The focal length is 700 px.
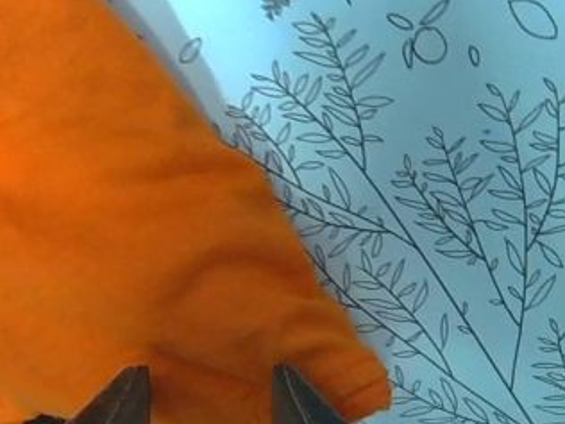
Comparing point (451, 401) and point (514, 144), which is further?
point (451, 401)

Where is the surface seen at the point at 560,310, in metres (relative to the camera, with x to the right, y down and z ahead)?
(0.060, 0.022, 0.157)

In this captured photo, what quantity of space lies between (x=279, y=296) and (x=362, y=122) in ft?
0.133

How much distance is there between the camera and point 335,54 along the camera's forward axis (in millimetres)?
148

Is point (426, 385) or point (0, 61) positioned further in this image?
point (426, 385)

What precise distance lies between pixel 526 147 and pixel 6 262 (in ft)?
0.376

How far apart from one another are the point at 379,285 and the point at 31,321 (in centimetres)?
8.2

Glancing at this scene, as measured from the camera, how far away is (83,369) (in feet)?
0.535

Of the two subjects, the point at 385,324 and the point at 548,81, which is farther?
the point at 385,324

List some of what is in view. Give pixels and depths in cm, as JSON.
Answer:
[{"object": "floral tablecloth", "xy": [501, 212], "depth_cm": 15.2}]

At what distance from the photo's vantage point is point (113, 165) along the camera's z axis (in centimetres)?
15.0

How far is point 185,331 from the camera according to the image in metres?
0.157

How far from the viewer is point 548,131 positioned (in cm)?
14.6

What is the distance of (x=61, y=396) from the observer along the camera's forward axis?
16.7 centimetres

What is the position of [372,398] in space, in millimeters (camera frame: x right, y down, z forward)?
(21, 43, 162)

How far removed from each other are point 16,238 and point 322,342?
7.3 cm

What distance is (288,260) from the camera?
15.6cm

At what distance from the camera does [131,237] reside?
0.500 ft
